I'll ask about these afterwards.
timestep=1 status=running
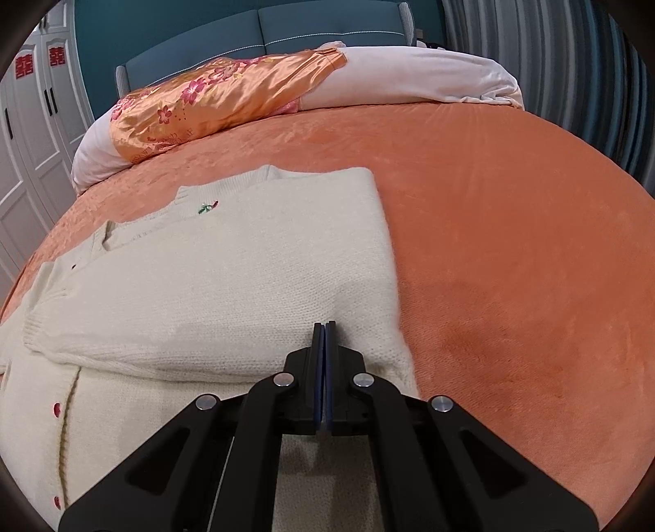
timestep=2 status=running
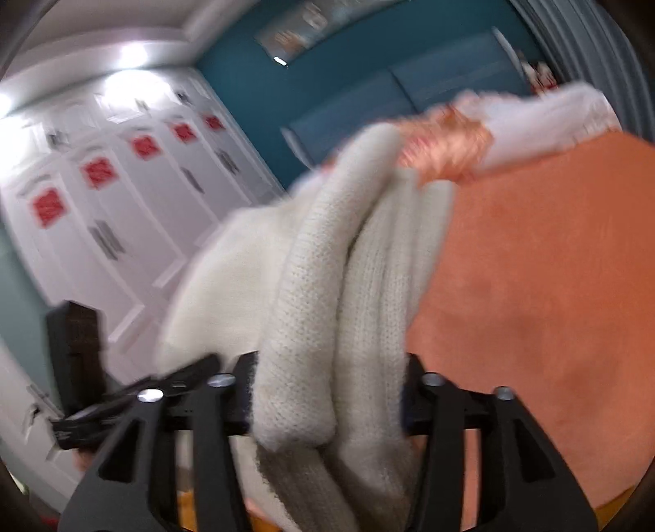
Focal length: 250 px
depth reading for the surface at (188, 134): 149.3 cm.
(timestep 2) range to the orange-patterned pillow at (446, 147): 76.0 cm.
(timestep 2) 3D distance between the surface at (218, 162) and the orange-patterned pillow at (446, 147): 163.1 cm.
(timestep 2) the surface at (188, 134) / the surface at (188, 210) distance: 66.5 cm.
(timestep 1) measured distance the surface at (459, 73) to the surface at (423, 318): 81.8 cm.
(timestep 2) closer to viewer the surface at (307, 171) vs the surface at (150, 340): The surface at (150, 340).
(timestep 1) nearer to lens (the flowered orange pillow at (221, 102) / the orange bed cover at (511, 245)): The orange bed cover.
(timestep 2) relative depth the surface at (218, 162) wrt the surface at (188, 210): 31.5 cm.
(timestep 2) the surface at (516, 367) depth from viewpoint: 25.0 cm.
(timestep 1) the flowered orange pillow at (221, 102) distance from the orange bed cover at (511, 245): 67.6 cm.
